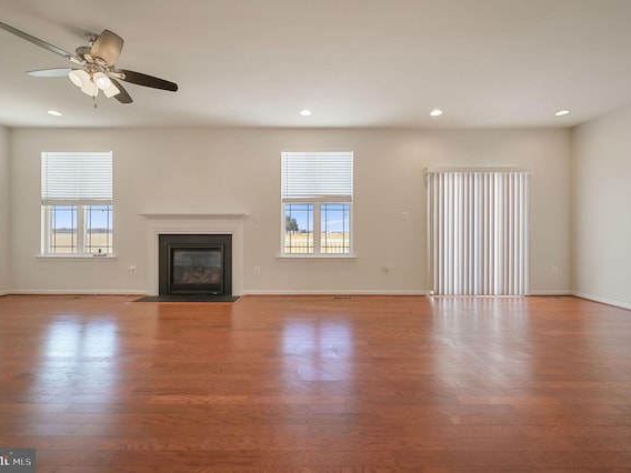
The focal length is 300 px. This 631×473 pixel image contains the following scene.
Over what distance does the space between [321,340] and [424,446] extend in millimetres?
1539

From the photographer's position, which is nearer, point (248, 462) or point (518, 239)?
point (248, 462)

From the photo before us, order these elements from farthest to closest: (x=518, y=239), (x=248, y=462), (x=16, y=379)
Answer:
1. (x=518, y=239)
2. (x=16, y=379)
3. (x=248, y=462)

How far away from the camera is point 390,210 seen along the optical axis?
5.09 metres

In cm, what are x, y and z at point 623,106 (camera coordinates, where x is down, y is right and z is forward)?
(-182, 429, 419)

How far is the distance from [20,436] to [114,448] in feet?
1.71

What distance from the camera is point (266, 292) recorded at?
16.7 ft

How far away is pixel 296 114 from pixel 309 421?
403 cm

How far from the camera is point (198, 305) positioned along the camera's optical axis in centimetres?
433

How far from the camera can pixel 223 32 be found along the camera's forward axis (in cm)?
266

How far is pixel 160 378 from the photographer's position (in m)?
2.08

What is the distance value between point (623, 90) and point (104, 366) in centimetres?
628

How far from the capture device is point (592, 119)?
4.66 meters

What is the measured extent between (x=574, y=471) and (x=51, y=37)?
185 inches

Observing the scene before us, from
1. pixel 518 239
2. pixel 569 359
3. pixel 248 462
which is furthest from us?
pixel 518 239

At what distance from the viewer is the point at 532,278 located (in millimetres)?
5061

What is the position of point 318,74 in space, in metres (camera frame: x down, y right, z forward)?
(-1.81, 0.03, 3.35)

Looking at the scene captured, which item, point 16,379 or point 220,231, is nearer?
point 16,379

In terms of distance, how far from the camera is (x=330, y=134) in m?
5.08

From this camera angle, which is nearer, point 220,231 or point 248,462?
point 248,462

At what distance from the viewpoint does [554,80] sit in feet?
11.4

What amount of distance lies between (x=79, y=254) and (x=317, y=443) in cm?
547

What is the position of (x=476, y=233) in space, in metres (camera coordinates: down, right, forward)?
(-0.05, 2.67, 5.00)
